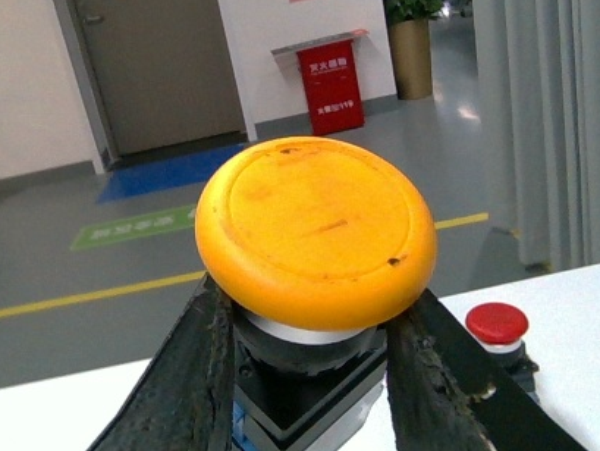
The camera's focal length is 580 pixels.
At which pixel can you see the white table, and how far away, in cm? [594, 340], 45.2 cm
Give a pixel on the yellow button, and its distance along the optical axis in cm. [314, 229], 8.4 cm
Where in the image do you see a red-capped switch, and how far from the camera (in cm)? [499, 331], 37.0 cm
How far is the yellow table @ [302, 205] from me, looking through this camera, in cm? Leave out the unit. Not in view
